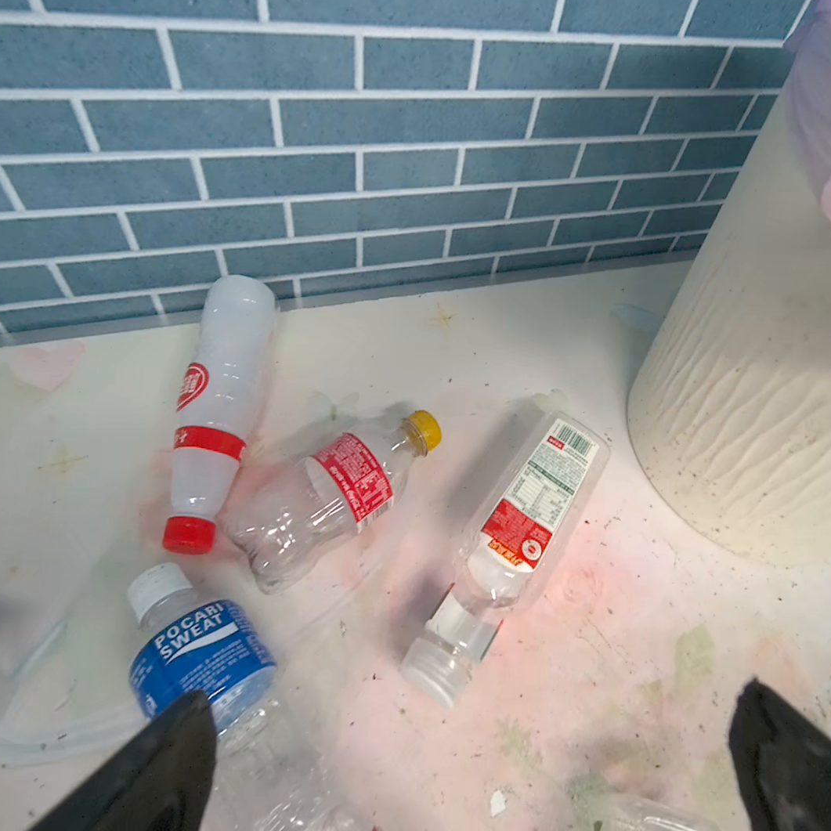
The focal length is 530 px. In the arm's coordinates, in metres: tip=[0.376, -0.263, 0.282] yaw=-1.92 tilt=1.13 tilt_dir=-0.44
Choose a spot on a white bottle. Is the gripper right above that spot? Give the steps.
White bottle: at (228, 353)
Where the gripper would land: (387, 788)
Error right in the image ≈ -0.144 m
Error up in the image ≈ 0.244 m
Image right, in the arm's axes = (cos(yaw), sin(yaw)) = (cos(-1.92), sin(-1.92)) = (-0.342, -0.940)
Image up, in the arm's axes = (-sin(yaw), cos(yaw)) = (0.940, -0.342)
Move = error right * image right + error up * image up = -0.144 * (-0.342, -0.940) + 0.244 * (0.940, -0.342) = (0.279, 0.052) m
New position = tip + move = (0.376, -0.263) + (0.279, 0.052) = (0.655, -0.211) m
Distance to move = sqrt(0.279^2 + 0.052^2) = 0.284 m
Lined up (within 0.02 m)? 0.284 >= 0.02, so no
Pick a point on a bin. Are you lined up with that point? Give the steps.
Bin: at (797, 396)
Where the gripper would land: (387, 788)
Error right in the image ≈ 0.211 m
Error up in the image ≈ 0.167 m
Image right, in the arm's axes = (cos(yaw), sin(yaw)) = (cos(-1.92), sin(-1.92)) = (-0.342, -0.940)
Image up, in the arm's axes = (-sin(yaw), cos(yaw)) = (0.940, -0.342)
Move = error right * image right + error up * image up = 0.211 * (-0.342, -0.940) + 0.167 * (0.940, -0.342) = (0.085, -0.255) m
New position = tip + move = (0.376, -0.263) + (0.085, -0.255) = (0.461, -0.518) m
Distance to move = sqrt(0.085^2 + (-0.255)^2) = 0.269 m
Lined up (within 0.02 m)? 0.269 >= 0.02, so no
